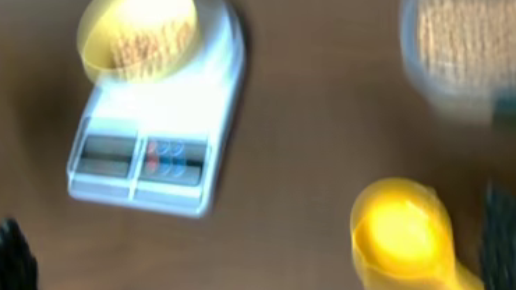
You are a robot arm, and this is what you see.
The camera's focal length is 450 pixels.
- left/right shift for the bright-yellow scoop @ (399, 236) (centimetres; positive means left): -10.8
- the bright-yellow scoop @ (399, 236) distance along gripper axis (centimetres): 16.7
